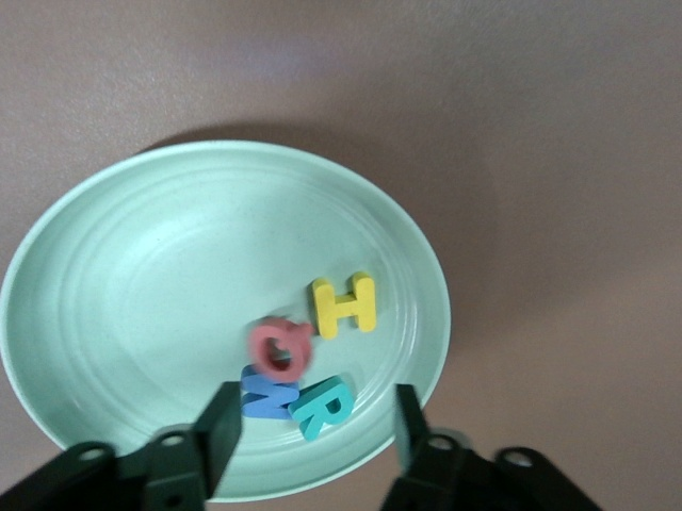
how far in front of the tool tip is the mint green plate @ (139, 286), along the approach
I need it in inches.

Approx. 1.4 inches.

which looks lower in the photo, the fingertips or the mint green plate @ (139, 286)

The fingertips.

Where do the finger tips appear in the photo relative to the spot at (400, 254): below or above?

Below.

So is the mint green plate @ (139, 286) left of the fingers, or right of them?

Left.

